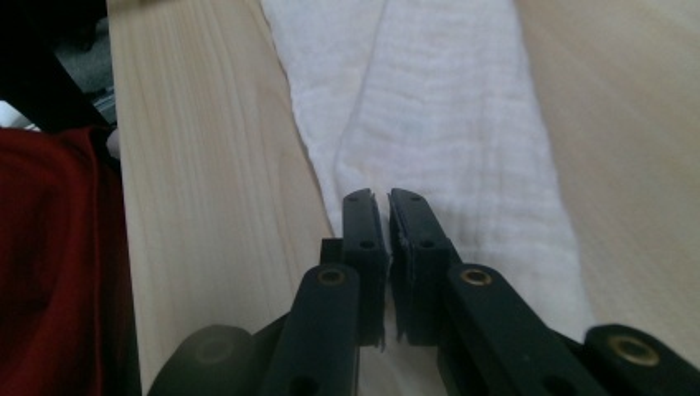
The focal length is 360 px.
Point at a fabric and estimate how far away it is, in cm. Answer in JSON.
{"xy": [416, 111], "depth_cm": 13.9}
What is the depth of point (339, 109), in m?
0.148
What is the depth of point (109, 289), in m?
0.201
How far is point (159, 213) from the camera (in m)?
0.143
